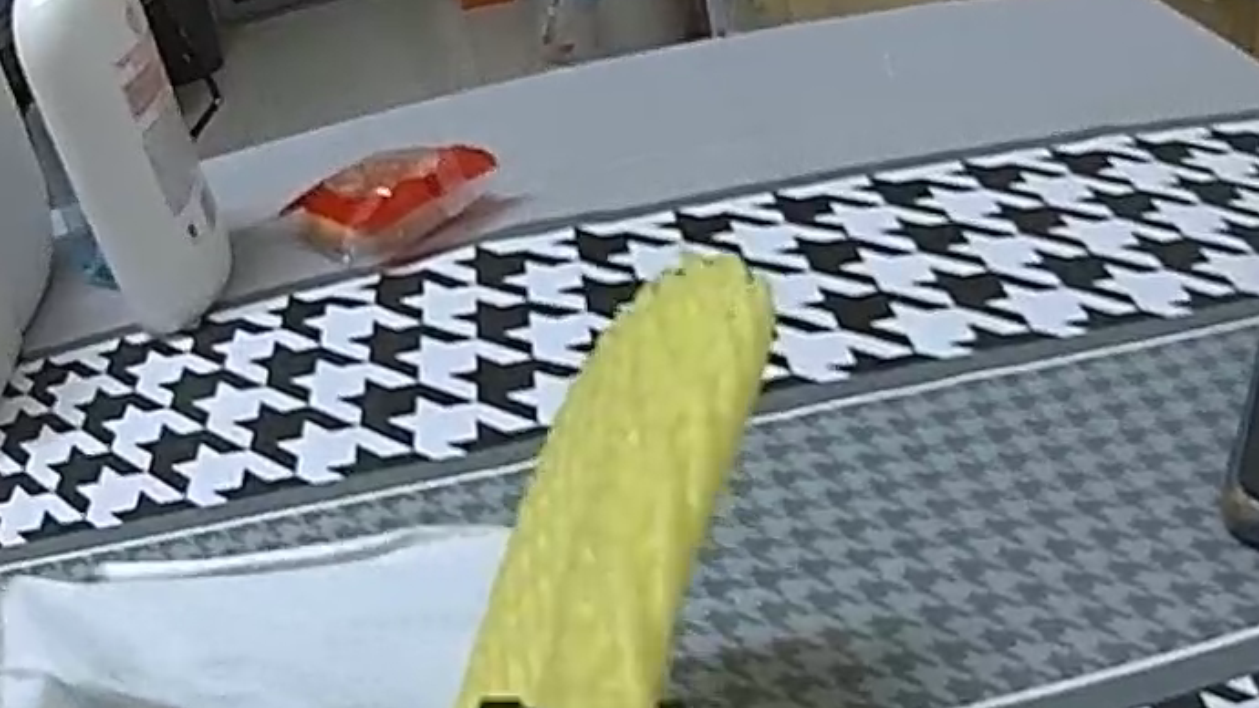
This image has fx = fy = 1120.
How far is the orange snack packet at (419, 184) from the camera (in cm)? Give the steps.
True span ≈ 7.6 cm
Edge pixels: (309, 240), (487, 151)
Span in pixels = √((487 - 309)² + (240 - 151)²) = 199 px
Depth = focal length · true span / span in pixels = 1120 · 7.6 / 199 = 42.8 cm
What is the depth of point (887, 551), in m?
0.248
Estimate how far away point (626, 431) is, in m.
0.139
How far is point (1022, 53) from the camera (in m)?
0.452
